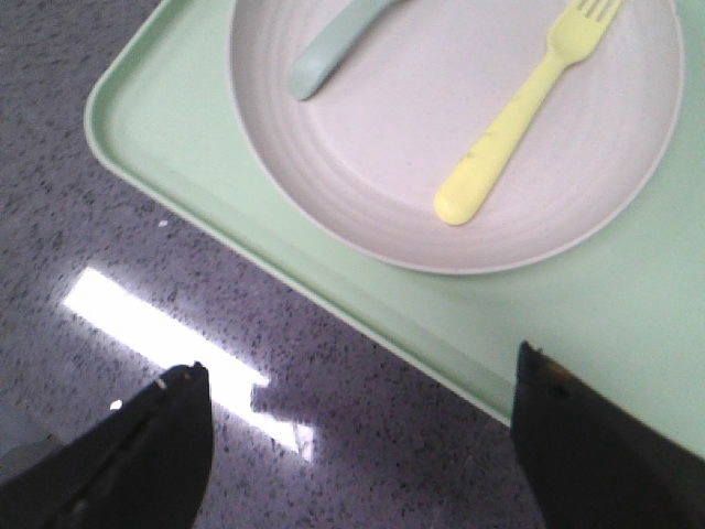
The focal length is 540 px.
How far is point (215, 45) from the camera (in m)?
0.294
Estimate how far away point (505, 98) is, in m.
0.292
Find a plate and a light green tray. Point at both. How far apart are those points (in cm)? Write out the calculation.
Plate: at (360, 154), depth ≈ 28.4 cm
Light green tray: at (613, 308), depth ≈ 27.6 cm
Offset across the image ≈ 15.0 cm
Depth offset = 28.4 - 27.6 = 0.8 cm
Straight-line distance = sqrt(offset across the image^2 + depth offset^2) = sqrt(15.0^2 + 0.8^2) = 15.0 cm
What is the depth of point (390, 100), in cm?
28.8
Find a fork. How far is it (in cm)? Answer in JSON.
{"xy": [576, 33], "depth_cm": 29.4}
